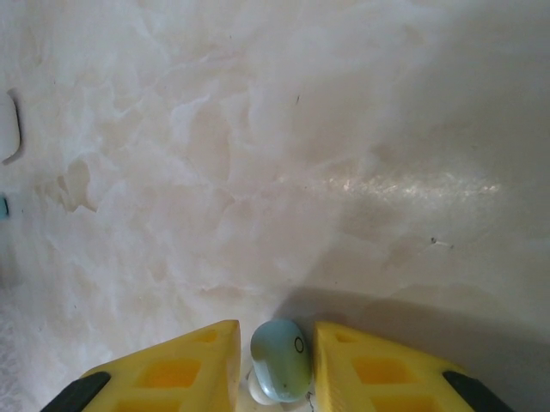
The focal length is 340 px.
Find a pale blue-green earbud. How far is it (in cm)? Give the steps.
Location: (280, 360)
Endpoints: (254, 365), (310, 355)
Size in the image = sqrt((310 - 254)^2 + (365 - 355)^2) = 57 px
Real size: about 1.5 cm
Depth = focal length * real size / size in the image = 340 * 1.5 / 57 = 8.9 cm
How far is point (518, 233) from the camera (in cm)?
6.4
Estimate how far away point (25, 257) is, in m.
0.237
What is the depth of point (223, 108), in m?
0.107
